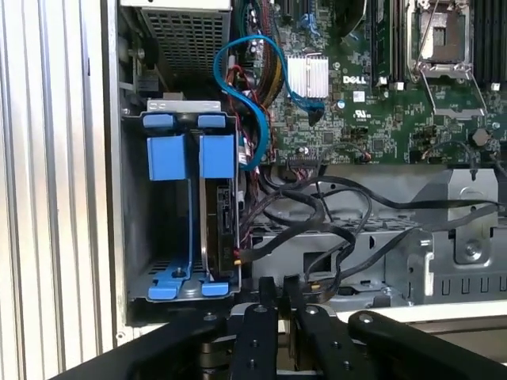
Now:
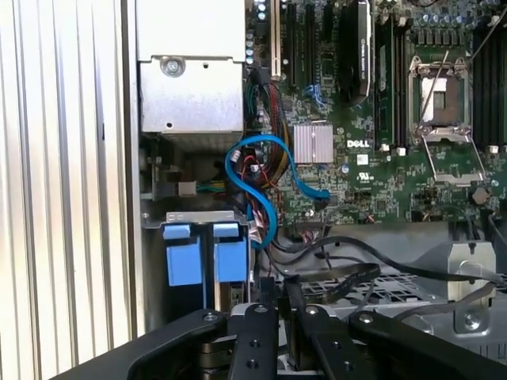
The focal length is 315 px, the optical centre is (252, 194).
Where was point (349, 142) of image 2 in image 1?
[345, 78]
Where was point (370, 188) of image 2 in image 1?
[367, 126]
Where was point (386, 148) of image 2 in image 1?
[384, 81]
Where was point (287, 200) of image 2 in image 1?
[281, 137]
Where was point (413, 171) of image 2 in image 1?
[412, 110]
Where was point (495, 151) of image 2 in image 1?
[496, 89]
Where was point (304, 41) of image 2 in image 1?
out of view
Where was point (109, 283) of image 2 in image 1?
[94, 223]
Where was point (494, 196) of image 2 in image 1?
[495, 139]
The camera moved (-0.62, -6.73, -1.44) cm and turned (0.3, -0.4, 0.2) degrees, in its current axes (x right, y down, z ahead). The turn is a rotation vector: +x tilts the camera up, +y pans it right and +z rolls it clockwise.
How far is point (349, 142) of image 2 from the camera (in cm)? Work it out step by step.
Match in image 1: (345, 78)
Lens distortion: small
Corrected for the turn = (345, 78) rotated by (-0.3, 0.4, -0.2) degrees = (347, 79)
Disparity in y = 79 - 142 = -63 px
Pixels from centre = 79 - 194 = -115 px
Depth = (focal length * move down - pixels from centre * move ahead) / disparity = (315 * (-6.73) - (-115) * (-1.44)) / (-63) = (-2119.95 - 165.6) / (-63) = -2285.55 / (-63) = 36.3 cm
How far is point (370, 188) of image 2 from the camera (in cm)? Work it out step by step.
Match in image 1: (367, 126)
Lens distortion: small
Corrected for the turn = (367, 126) rotated by (-0.3, 0.4, -0.2) degrees = (369, 127)
Disparity in y = 127 - 188 = -61 px
Pixels from centre = 127 - 194 = -67 px
Depth = (focal length * move down - pixels from centre * move ahead) / disparity = (315 * (-6.73) - (-67) * (-1.44)) / (-61) = (-2119.95 - 96.48) / (-61) = -2216.43 / (-61) = 36.3 cm
